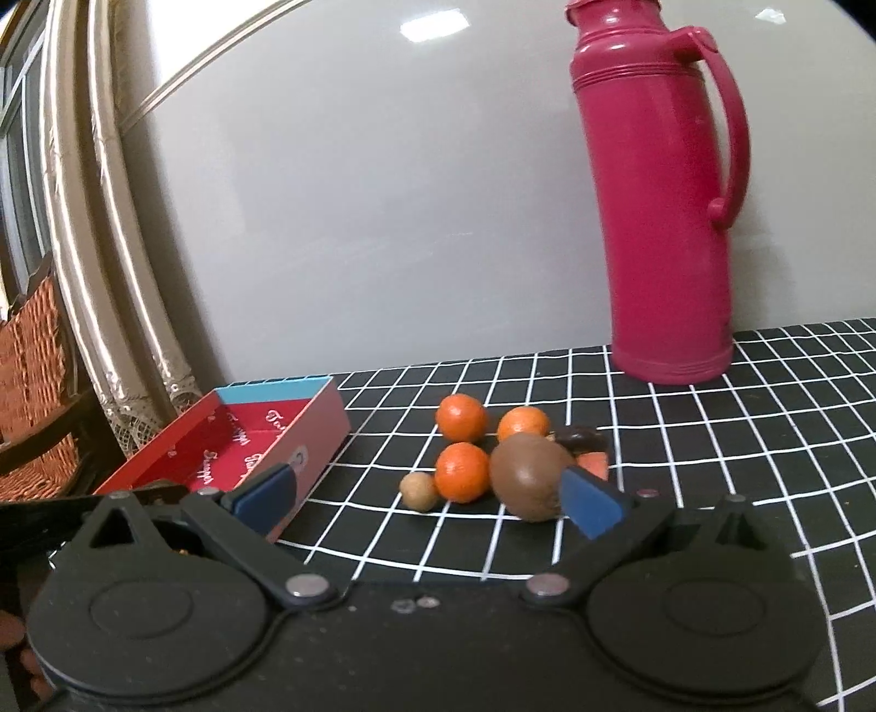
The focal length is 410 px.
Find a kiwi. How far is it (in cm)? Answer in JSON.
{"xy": [527, 465], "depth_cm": 22.8}
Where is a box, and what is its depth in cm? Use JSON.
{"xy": [238, 431], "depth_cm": 43.9}
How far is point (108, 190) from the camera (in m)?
0.481
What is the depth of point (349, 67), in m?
0.399
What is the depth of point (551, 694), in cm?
3.5
